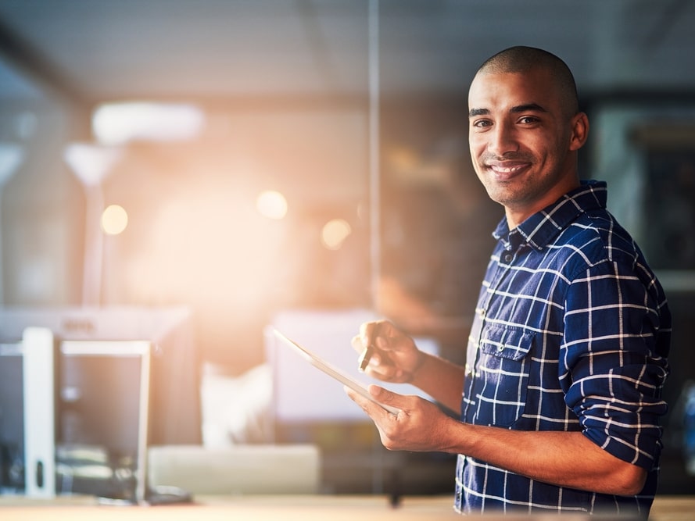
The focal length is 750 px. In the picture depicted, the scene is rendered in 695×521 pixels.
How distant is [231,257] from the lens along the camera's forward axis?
4.94 metres

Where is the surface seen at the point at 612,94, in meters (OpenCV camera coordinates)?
(1.85, -1.16, 5.21)

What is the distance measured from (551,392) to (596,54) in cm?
387

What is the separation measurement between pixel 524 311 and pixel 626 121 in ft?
14.9

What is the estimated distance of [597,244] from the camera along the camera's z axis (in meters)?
1.06

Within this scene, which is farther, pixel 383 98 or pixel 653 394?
pixel 383 98

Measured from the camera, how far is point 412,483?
2.30 meters

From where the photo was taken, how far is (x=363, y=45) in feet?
14.1

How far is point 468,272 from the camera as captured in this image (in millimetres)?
4523

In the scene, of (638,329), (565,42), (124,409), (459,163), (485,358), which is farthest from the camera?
(459,163)

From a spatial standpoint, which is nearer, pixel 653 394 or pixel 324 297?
pixel 653 394

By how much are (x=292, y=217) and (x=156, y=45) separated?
135cm

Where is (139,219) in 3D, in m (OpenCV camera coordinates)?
(-1.39, -0.28, 5.06)

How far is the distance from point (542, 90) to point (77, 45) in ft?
12.5

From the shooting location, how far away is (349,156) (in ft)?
16.2

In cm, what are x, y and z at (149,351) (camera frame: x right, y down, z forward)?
(-46, 21, 174)

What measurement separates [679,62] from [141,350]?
4.08 meters

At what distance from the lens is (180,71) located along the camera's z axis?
4709 millimetres

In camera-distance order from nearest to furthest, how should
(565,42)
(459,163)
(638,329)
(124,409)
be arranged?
1. (638,329)
2. (124,409)
3. (565,42)
4. (459,163)

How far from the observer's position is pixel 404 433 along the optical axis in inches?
41.3

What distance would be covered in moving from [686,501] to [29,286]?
432cm

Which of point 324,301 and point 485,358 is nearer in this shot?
point 485,358

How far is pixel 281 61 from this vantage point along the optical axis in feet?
14.8
